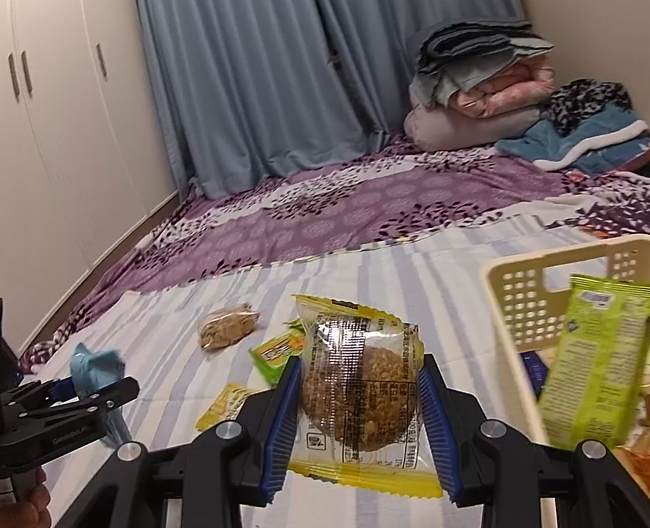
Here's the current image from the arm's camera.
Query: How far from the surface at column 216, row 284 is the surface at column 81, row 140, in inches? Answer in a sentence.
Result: It comes to 33.4 inches.
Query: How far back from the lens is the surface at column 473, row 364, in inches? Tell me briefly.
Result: 11.8 inches from the camera.
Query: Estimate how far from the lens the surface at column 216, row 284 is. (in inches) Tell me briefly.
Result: 32.3 inches or so.
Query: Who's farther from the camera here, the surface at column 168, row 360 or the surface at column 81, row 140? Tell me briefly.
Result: The surface at column 81, row 140, I'd say.
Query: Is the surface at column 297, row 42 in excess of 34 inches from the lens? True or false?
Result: true
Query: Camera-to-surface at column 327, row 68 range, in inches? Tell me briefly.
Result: Around 51.8 inches.
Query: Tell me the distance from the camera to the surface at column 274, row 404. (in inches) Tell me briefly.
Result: About 3.5 inches from the camera.
